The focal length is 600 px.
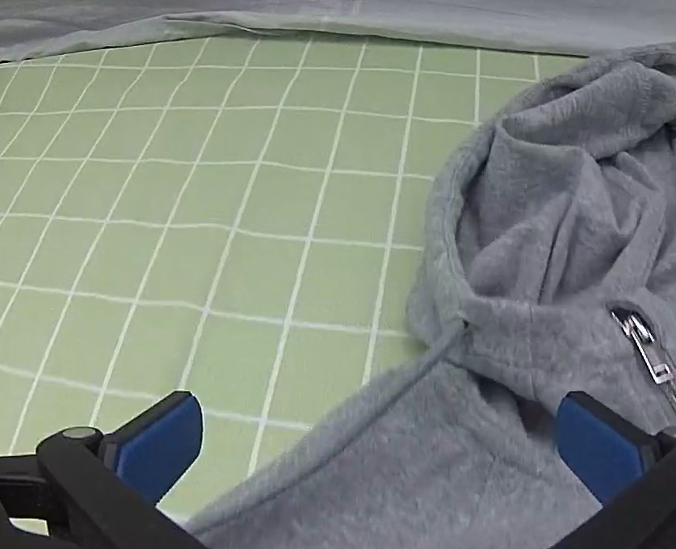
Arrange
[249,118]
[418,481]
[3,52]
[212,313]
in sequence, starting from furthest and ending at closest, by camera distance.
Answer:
[3,52], [249,118], [212,313], [418,481]

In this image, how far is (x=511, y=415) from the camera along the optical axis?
0.21 meters

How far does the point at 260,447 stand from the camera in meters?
0.23

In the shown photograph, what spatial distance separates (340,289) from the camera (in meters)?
0.28

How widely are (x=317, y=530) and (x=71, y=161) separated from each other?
27.5 cm

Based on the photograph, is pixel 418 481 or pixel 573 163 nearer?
pixel 418 481

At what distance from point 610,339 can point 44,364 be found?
253 millimetres

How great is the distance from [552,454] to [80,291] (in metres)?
0.23

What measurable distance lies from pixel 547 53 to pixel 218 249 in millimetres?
253

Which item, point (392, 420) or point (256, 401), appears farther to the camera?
point (256, 401)

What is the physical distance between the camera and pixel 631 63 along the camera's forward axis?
0.28 meters

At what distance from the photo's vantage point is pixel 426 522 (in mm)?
195

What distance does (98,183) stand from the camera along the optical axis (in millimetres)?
333

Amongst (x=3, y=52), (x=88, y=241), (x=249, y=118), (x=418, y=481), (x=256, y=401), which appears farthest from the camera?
(x=3, y=52)

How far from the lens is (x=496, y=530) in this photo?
187 millimetres

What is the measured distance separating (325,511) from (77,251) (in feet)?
0.65

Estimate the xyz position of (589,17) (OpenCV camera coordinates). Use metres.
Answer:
(0.175, -0.181, 0.369)

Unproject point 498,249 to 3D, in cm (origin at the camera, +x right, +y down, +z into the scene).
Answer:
(6.8, -1.1, 25.0)

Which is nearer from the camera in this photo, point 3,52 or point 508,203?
point 508,203

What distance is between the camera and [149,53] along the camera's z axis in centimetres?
40.6

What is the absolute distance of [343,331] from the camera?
262 mm

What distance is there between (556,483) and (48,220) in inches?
11.58

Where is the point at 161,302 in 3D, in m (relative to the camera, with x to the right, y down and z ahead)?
(-0.084, 0.014, 0.279)
